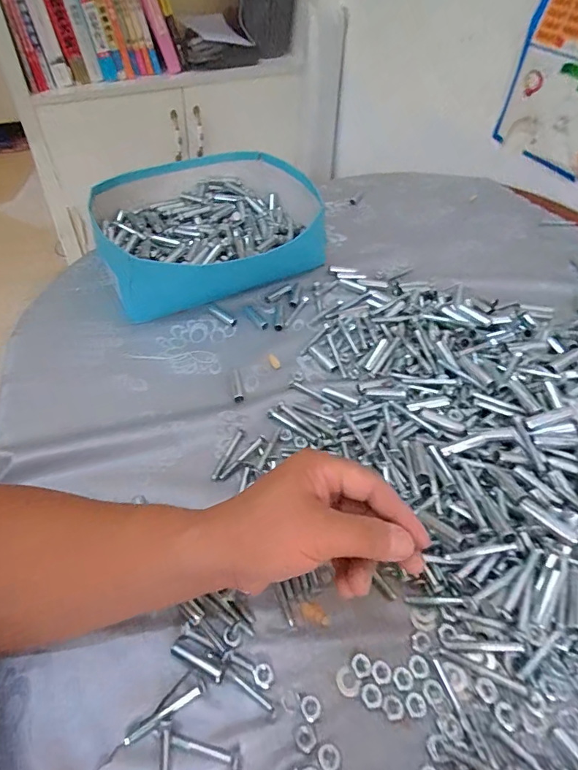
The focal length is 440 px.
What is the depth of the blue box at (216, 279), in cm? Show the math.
Edges: (101, 259), (320, 195)
Real size ≈ 32.0 cm
Size in the image = sqrt((320 - 101)^2 + (259 - 195)^2) = 228 px
Depth = focal length * real size / size in the image = 440 * 32.0 / 228 = 61.8 cm
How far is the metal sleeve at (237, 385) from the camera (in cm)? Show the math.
Edges: (235, 370), (239, 403)
Real size ≈ 3.6 cm
Size in the image = sqrt((239 - 235)^2 + (403 - 370)^2) = 33 px
Depth = focal length * real size / size in the image = 440 * 3.6 / 33 = 48.0 cm
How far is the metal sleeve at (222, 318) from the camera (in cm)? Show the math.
Edges: (208, 307), (236, 325)
Real size ≈ 4.1 cm
Size in the image = sqrt((236 - 208)^2 + (325 - 307)^2) = 33 px
Depth = focal length * real size / size in the image = 440 * 4.1 / 33 = 54.7 cm
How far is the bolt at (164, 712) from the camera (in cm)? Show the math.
Edges: (123, 743), (204, 686)
Real size ≈ 6.4 cm
Size in the image = sqrt((204 - 123)^2 + (743 - 686)^2) = 99 px
Depth = focal length * real size / size in the image = 440 * 6.4 / 99 = 28.4 cm
